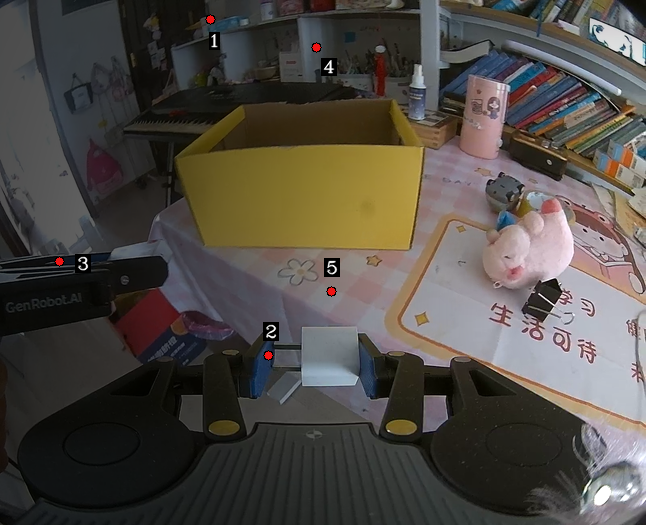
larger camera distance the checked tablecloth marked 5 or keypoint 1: Keypoint 1.
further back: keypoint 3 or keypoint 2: Keypoint 3.
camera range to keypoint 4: 0.79m.
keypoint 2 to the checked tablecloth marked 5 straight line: 0.17m.
